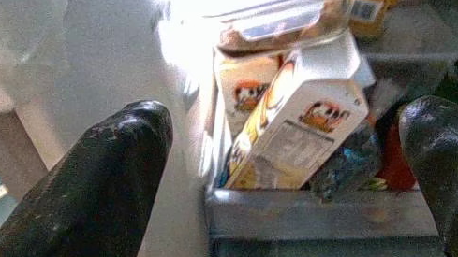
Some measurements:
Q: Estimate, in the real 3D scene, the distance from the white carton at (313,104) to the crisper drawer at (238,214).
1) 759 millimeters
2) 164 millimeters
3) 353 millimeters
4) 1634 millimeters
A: 2
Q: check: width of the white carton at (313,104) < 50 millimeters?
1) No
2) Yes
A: 1
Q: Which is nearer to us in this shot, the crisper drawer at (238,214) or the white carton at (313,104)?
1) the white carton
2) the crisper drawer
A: 1
